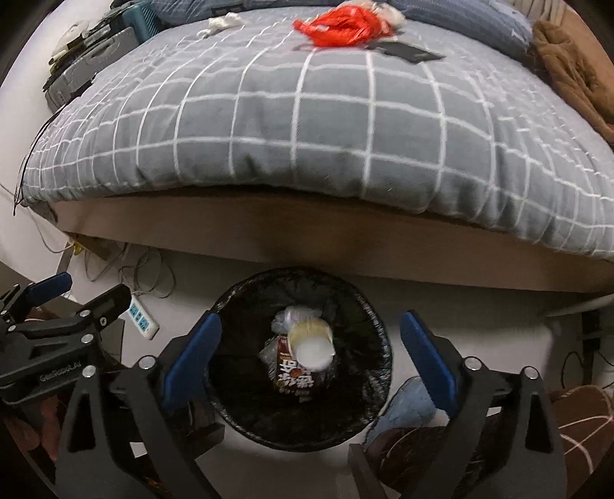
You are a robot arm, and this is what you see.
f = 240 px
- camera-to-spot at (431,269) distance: 29.9 centimeters.
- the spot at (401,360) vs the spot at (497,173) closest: The spot at (497,173).
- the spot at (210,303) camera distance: 59.8 centimeters.
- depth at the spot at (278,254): 32.9 centimeters.
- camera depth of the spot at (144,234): 33.9 centimeters.
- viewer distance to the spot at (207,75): 14.9 centimeters.
